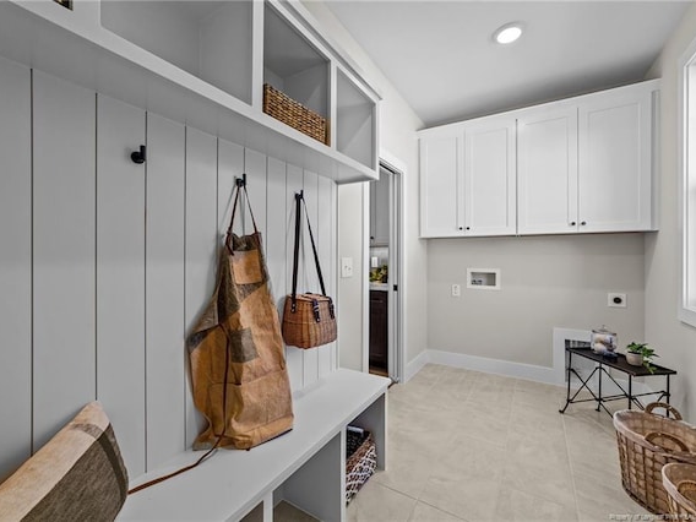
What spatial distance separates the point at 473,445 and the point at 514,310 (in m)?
1.51

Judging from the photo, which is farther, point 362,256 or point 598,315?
point 598,315

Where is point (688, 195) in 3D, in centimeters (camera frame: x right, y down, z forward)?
(196, -38, 188)

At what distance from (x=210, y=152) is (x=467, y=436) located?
207 centimetres

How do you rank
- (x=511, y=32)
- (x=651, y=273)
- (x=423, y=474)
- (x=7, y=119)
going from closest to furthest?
(x=7, y=119)
(x=423, y=474)
(x=511, y=32)
(x=651, y=273)

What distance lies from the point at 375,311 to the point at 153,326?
243 centimetres

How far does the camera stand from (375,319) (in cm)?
321

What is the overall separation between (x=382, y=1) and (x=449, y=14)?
0.40m

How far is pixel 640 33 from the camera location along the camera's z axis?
6.80ft

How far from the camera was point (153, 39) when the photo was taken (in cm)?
99

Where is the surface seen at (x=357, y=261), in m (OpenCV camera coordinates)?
(0.06, 0.00, 2.25)

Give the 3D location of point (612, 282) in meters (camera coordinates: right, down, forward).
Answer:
(2.14, 0.17, 2.65)

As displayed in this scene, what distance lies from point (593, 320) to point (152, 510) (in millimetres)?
3178

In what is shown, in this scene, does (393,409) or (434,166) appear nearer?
(393,409)

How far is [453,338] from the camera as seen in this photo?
10.8 feet

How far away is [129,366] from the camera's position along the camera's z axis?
2.92 ft

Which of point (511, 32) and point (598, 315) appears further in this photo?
point (598, 315)

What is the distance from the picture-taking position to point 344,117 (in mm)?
1658

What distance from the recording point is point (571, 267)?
280cm

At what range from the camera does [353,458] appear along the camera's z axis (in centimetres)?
152

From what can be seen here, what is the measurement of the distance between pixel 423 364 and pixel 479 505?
6.01 ft

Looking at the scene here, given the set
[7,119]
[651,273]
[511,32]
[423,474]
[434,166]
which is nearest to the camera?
[7,119]

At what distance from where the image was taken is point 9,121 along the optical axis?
682 millimetres
